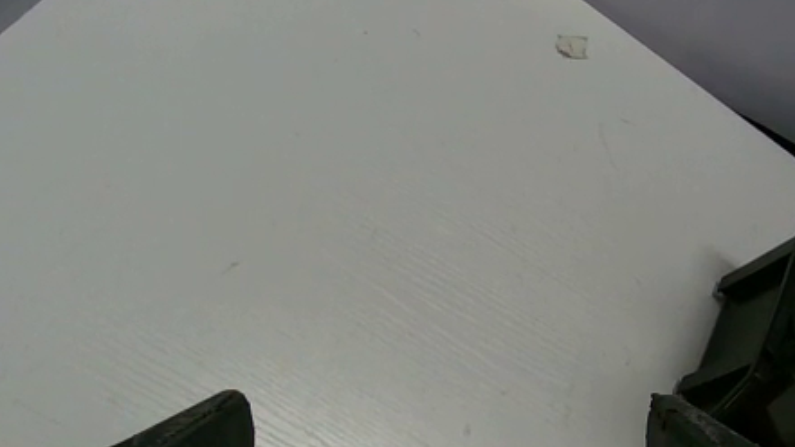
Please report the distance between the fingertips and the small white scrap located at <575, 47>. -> 17.7 inches from the fingertips.
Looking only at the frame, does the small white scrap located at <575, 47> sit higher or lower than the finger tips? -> In the frame, the small white scrap located at <575, 47> appears higher than the finger tips.
